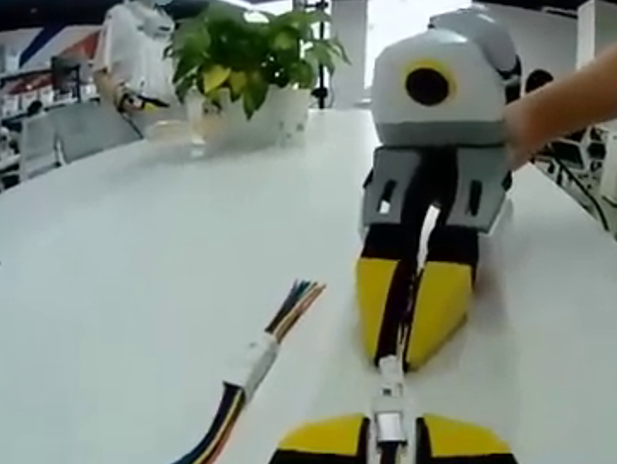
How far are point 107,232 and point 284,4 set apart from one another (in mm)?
5729

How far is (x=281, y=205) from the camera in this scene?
0.366m

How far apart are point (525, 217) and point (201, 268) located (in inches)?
11.54

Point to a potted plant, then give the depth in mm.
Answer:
[251,62], 634 mm

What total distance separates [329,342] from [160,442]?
0.092m

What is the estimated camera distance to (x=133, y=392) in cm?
14.0

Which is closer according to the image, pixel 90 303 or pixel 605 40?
pixel 90 303

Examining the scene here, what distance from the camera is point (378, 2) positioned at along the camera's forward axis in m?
4.624

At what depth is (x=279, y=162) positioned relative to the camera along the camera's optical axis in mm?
571

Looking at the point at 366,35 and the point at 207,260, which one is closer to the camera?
the point at 207,260

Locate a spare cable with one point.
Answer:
(234,406)

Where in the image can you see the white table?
[42, 286]

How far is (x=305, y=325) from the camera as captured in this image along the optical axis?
0.595 ft

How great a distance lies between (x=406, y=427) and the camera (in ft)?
0.378

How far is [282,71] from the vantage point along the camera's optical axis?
0.664 metres

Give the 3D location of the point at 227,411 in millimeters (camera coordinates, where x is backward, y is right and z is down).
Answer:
(-127, -35, 68)

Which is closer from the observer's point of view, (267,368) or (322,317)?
(267,368)

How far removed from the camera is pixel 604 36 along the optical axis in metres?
2.917

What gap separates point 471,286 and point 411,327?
0.032 m

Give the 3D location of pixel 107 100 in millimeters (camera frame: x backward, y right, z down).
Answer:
(-1161, -791, -485)
